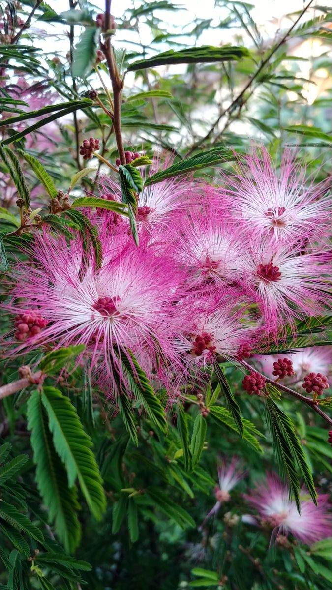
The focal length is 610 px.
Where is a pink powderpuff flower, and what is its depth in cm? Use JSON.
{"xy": [102, 300], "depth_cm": 22.8}
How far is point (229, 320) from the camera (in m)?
0.243
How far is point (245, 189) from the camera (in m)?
0.260
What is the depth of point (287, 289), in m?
0.246
